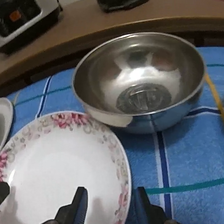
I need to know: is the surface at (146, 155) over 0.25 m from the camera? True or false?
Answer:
False.
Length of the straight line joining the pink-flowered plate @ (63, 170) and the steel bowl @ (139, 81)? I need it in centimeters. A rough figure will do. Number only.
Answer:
13
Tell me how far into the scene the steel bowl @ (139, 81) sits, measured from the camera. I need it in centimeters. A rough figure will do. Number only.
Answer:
19
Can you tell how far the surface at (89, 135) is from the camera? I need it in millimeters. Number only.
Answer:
176
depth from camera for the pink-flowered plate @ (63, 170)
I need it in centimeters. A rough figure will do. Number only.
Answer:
17
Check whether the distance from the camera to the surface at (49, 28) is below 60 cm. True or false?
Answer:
True.
